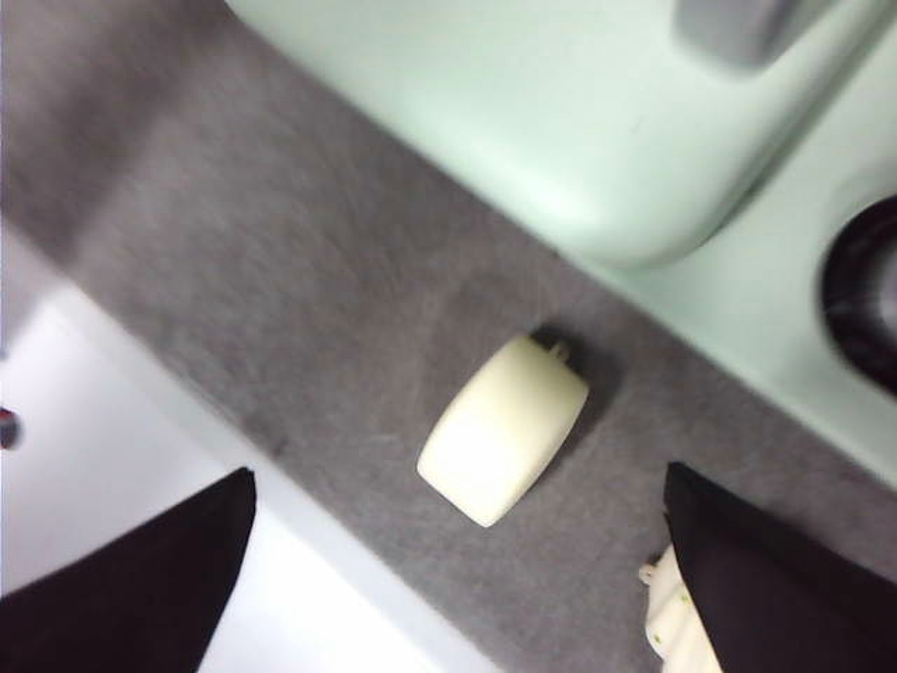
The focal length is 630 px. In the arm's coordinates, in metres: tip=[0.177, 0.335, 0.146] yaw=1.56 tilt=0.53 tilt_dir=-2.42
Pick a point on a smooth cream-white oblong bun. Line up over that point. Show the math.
Smooth cream-white oblong bun: at (503, 428)
Where the gripper would land: (556, 432)
Gap right in the picture ≈ -0.016 m
Gap up in the picture ≈ 0.001 m
Picture right, in the arm's axes = (cos(yaw), sin(yaw)) = (cos(1.56), sin(1.56)) = (0.011, 1.000)
Picture up, in the arm's axes = (-sin(yaw), cos(yaw)) = (-1.000, 0.011)
Move = gap right × picture right + gap up × picture up = -0.016 × (0.011, 1.000) + 0.001 × (-1.000, 0.011) = (-0.001, -0.016) m
New position = tip + move = (0.177, 0.335) + (-0.001, -0.016) = (0.176, 0.319) m
Length of the move = √((-0.001)² + (-0.016)²) = 0.016 m
Lined up already (within 0.02 m)? 0.016 < 0.02, so yes
